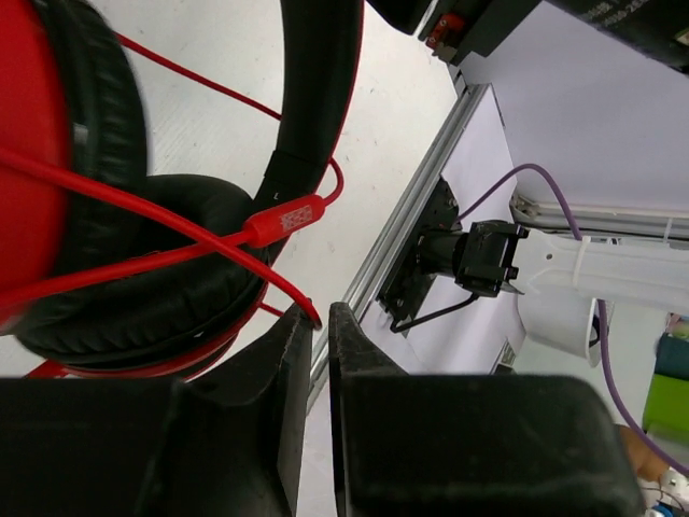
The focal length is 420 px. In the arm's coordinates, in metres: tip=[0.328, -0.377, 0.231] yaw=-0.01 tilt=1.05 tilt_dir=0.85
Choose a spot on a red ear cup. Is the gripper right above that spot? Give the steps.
Red ear cup: at (34, 128)
Going straight down, the gripper lands at: (101, 252)
Error right in the picture: about -0.081 m
Error up in the picture: about 0.053 m
Picture right, in the arm's axes = (cos(yaw), sin(yaw)) = (cos(-0.01), sin(-0.01)) = (1.000, -0.010)
Picture up, in the arm's axes = (-sin(yaw), cos(yaw)) = (0.010, 1.000)
Move = error right * picture right + error up * picture up = -0.081 * (1.000, -0.010) + 0.053 * (0.010, 1.000) = (-0.080, 0.054) m
New position = tip + move = (0.328, -0.377) + (-0.080, 0.054) = (0.248, -0.323) m
Distance to move = sqrt((-0.080)^2 + 0.054^2) = 0.097 m
Lined up (within 0.02 m)? 0.097 >= 0.02, so no
